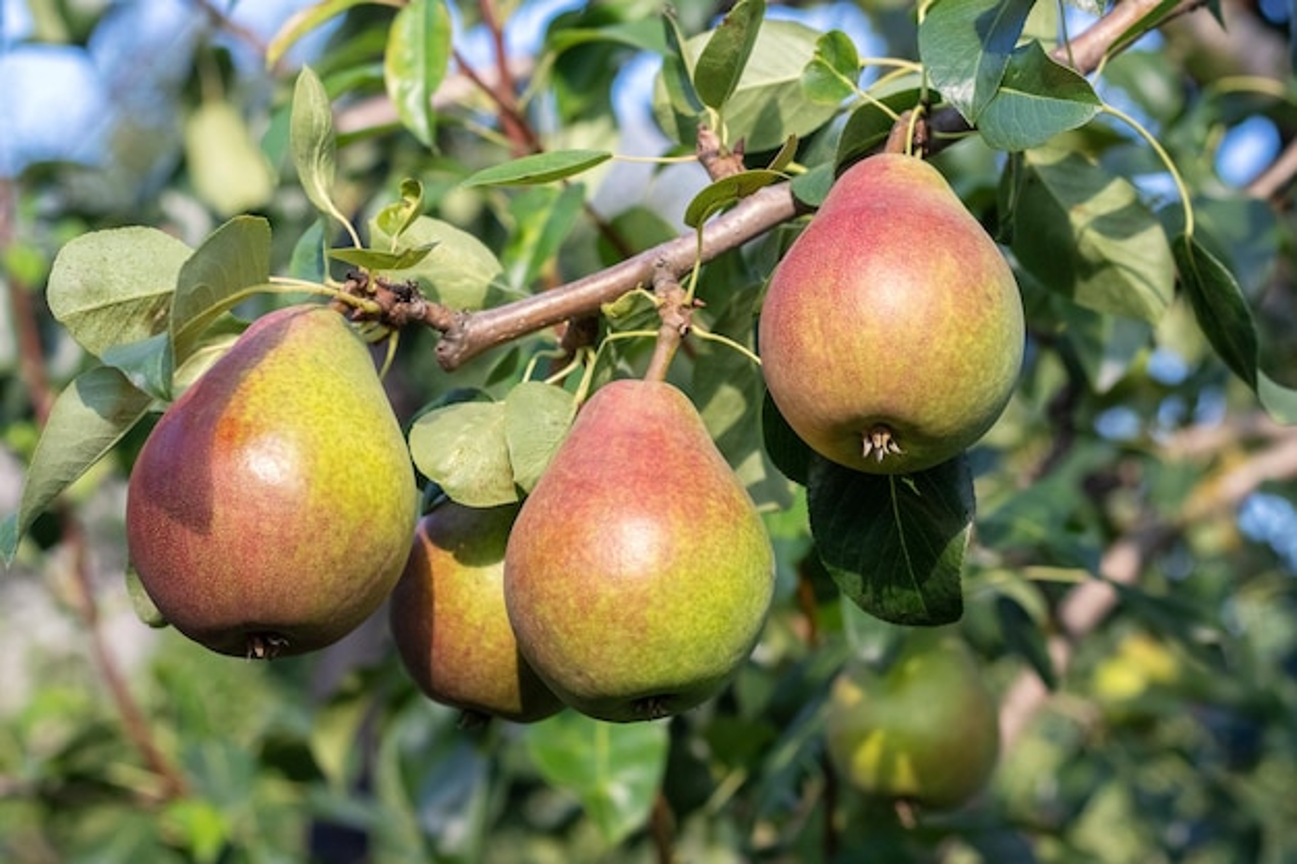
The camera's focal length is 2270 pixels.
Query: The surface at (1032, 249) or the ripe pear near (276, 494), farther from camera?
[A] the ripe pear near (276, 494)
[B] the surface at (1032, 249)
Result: B
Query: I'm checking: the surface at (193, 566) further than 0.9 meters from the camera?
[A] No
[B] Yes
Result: A
